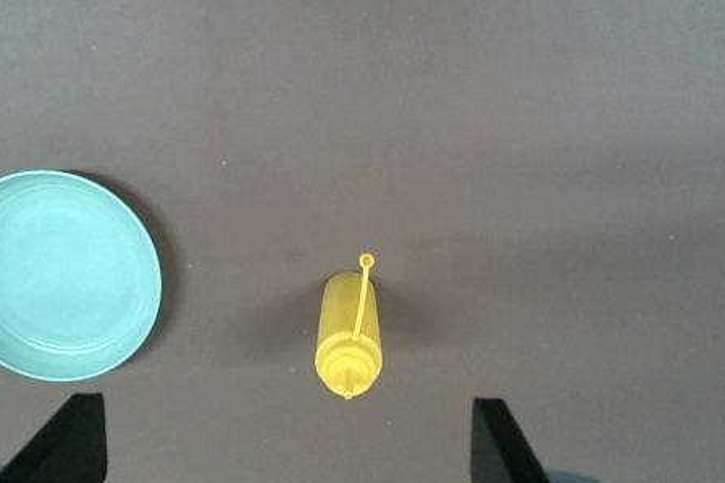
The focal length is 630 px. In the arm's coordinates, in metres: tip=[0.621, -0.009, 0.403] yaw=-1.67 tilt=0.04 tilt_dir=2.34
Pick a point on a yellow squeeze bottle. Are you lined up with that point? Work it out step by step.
Yellow squeeze bottle: pixel (347, 359)
Where the gripper would land: (330, 183)
Error right in the picture: about 0.013 m
Error up in the picture: about -0.103 m
Picture right, in the arm's axes = (cos(yaw), sin(yaw)) = (cos(-1.67), sin(-1.67)) = (-0.099, -0.995)
Picture up, in the arm's axes = (-sin(yaw), cos(yaw)) = (0.995, -0.099)
Move = error right * picture right + error up * picture up = 0.013 * (-0.099, -0.995) + (-0.103) * (0.995, -0.099) = (-0.104, -0.003) m
Target = tip + move = (0.621, -0.009) + (-0.104, -0.003) = (0.517, -0.012) m
Distance to move = sqrt((-0.104)^2 + (-0.003)^2) = 0.104 m
Lined up (within 0.02 m)? 0.104 >= 0.02, so no
